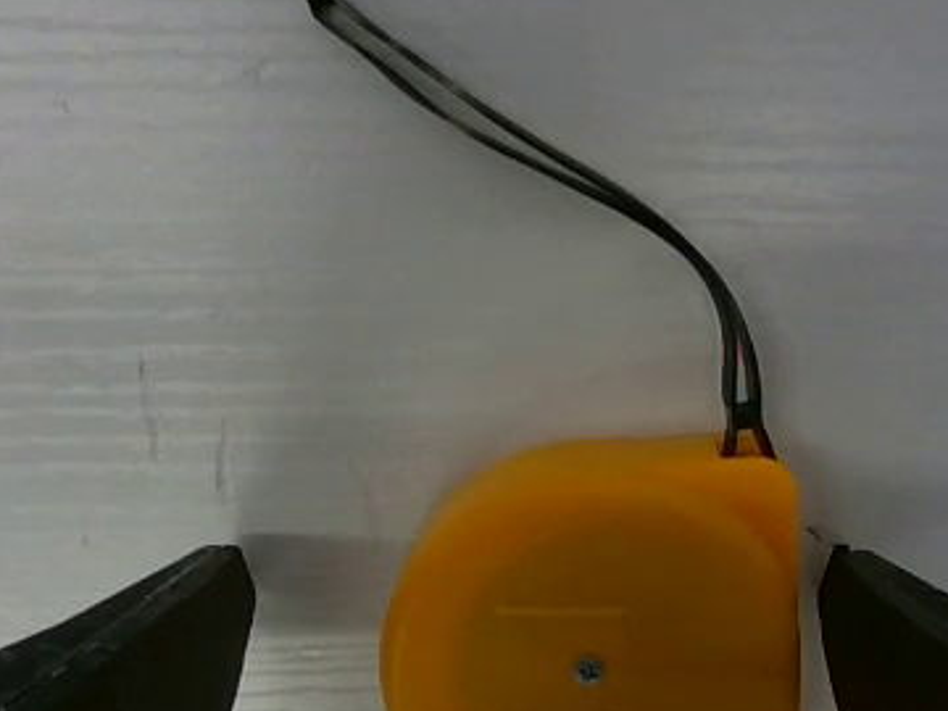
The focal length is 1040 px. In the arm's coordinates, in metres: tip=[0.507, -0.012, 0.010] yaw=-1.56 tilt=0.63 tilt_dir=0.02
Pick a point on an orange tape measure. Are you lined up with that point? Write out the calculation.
Orange tape measure: pixel (591, 646)
Spot straight below the gripper: (528, 570)
Error right in the picture ≈ 0.008 m
Error up in the picture ≈ -0.004 m
Picture right, in the arm's axes = (cos(yaw), sin(yaw)) = (cos(-1.56), sin(-1.56)) = (0.011, -1.000)
Picture up, in the arm's axes = (-sin(yaw), cos(yaw)) = (1.000, 0.011)
Move = error right · picture right + error up · picture up = 0.008 · (0.011, -1.000) + (-0.004) · (1.000, 0.011) = (-0.004, -0.008) m
Goal = tip + move = (0.507, -0.012) + (-0.004, -0.008) = (0.503, -0.020) m
Distance to move = √((-0.004)² + (-0.008)²) = 0.009 m
Lined up (within 0.02 m)? 0.009 < 0.02, so yes
